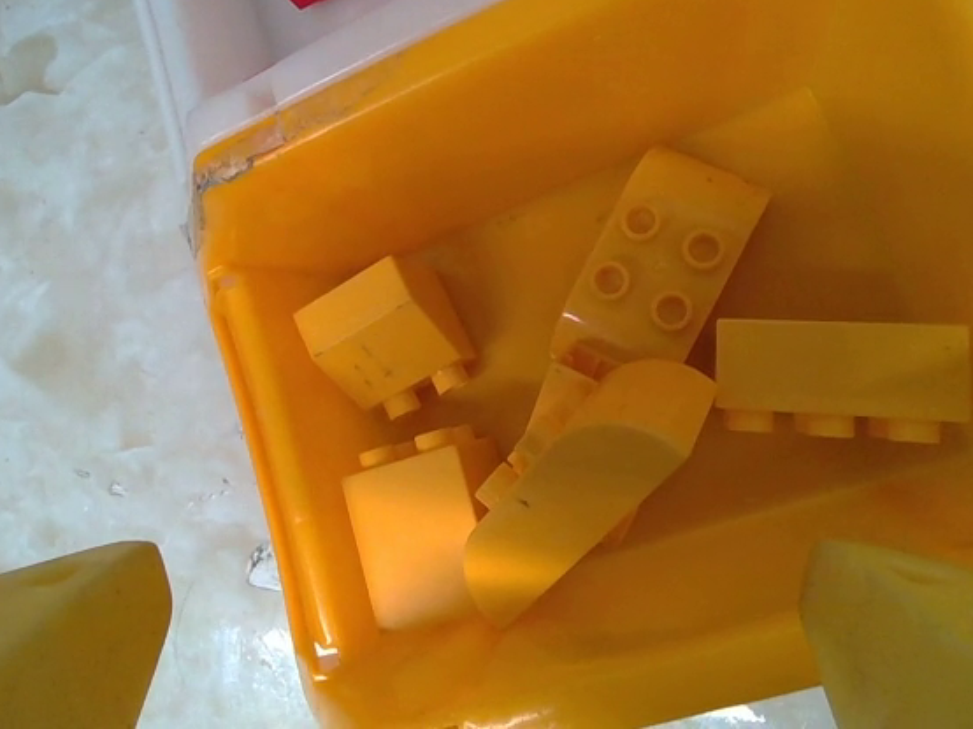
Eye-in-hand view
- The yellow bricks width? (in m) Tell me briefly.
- The yellow bricks are roughly 0.022 m across.
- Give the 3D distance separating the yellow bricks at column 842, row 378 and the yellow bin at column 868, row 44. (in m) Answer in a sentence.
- The Euclidean distance from the yellow bricks to the yellow bin measures 0.066 m.
